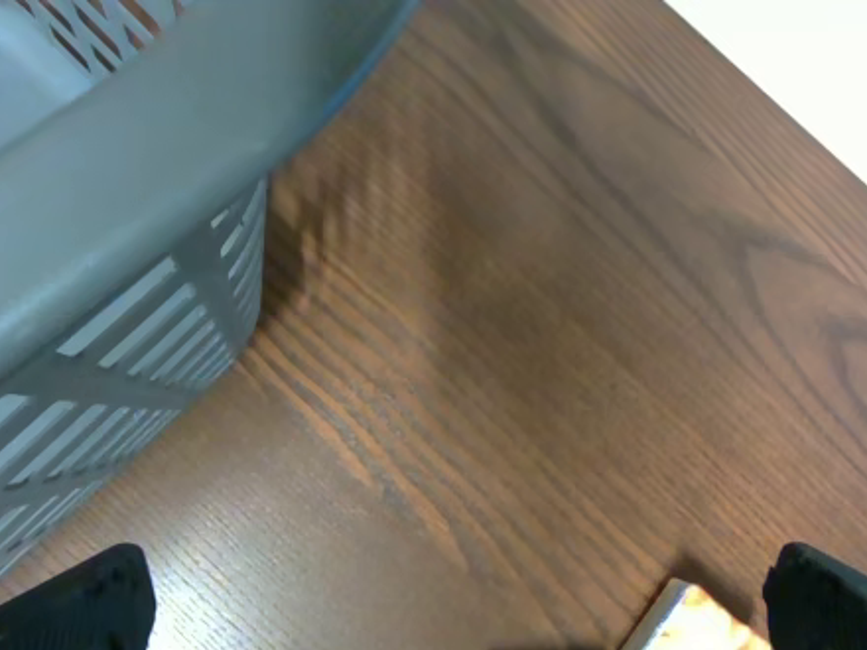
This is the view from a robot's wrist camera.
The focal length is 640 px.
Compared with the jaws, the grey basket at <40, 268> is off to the left.
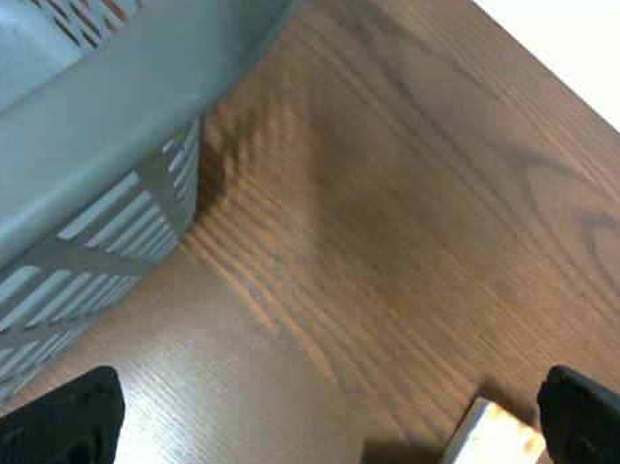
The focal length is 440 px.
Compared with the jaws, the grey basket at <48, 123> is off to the left.
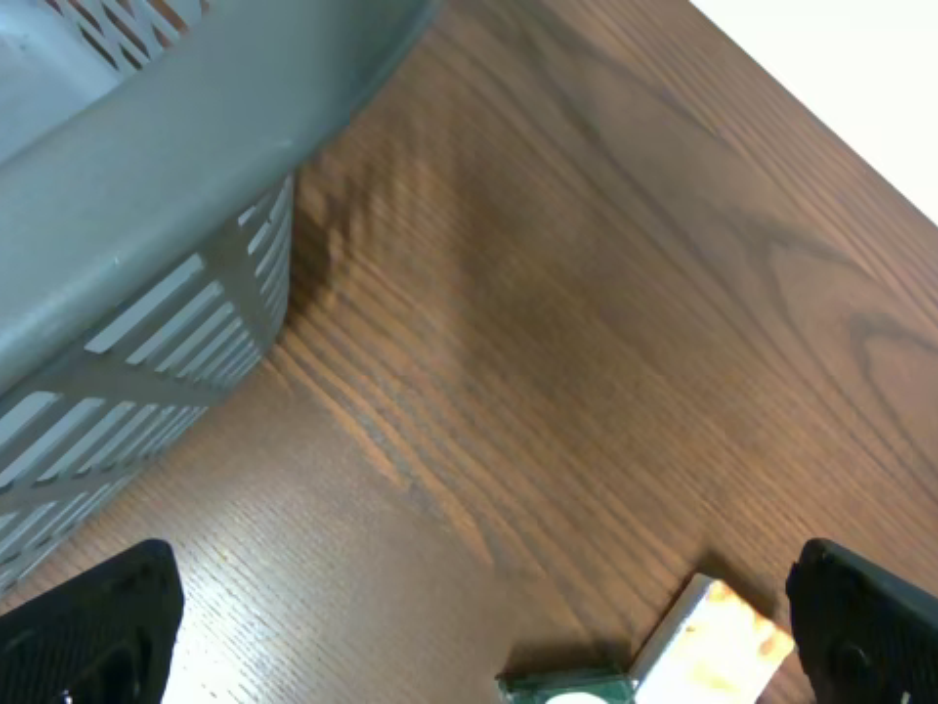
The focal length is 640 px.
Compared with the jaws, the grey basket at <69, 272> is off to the left.
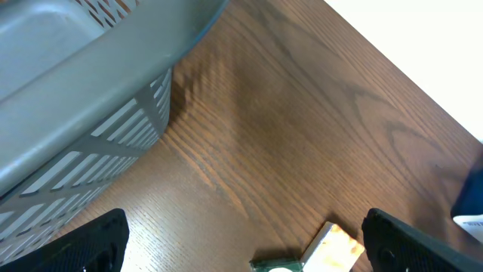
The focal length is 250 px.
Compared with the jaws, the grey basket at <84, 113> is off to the left.
